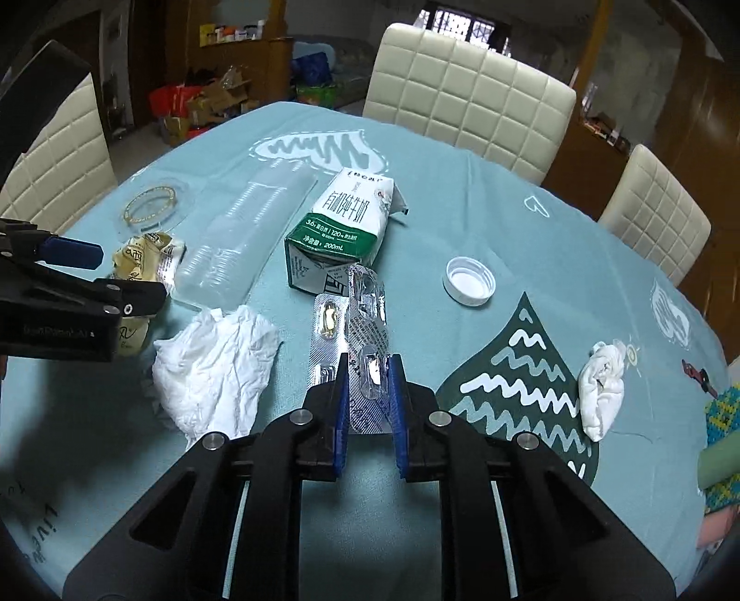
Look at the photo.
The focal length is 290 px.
1. how far the crumpled white tissue at x=213, y=361 from the surface at x=268, y=91
223.4 cm.
2. what's the real distance the silver pill blister pack at x=368, y=324 to the surface at x=531, y=309
15.6 cm.
3. Roughly how far is the white bottle cap at x=470, y=280 from the surface at x=377, y=414 in the actual scene?
13.5 cm.
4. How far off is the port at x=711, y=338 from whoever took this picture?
Port not found.
